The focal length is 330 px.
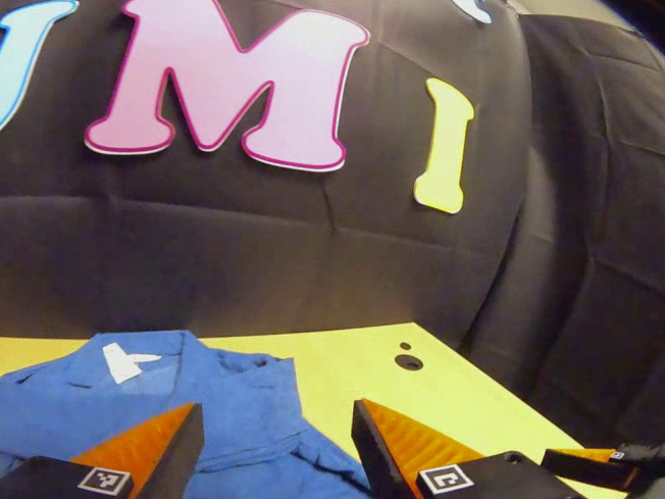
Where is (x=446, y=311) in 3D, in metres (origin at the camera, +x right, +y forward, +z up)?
(0.297, 0.792, -0.171)

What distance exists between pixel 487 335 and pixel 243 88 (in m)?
0.952

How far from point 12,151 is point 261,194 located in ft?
1.235

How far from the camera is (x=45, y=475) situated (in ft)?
0.128

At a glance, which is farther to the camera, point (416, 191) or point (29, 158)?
point (416, 191)

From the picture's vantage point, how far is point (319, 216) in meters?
0.526

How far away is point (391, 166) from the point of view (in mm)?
558

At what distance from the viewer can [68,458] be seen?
17.2 cm

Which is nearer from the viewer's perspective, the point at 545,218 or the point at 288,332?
the point at 288,332

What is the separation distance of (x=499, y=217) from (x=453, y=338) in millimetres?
397

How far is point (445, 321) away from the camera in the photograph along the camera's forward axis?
31.87 inches

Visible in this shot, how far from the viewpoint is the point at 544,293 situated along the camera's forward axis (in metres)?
0.829

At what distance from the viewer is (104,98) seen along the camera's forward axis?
1.008 feet

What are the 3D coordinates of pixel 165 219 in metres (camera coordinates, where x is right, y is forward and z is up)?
(-0.228, 0.409, 0.053)

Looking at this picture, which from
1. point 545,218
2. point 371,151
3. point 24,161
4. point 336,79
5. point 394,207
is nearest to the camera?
point 24,161

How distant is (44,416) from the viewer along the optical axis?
212mm

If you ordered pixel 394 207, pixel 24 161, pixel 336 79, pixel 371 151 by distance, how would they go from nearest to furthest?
1. pixel 24 161
2. pixel 336 79
3. pixel 371 151
4. pixel 394 207

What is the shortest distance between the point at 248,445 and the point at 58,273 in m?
0.379

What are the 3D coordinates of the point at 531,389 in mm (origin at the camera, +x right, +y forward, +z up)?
(675, 824, -467)

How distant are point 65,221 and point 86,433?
0.314 metres

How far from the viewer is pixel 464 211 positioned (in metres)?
0.696

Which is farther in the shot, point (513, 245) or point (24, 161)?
point (513, 245)

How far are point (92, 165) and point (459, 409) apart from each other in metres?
0.675
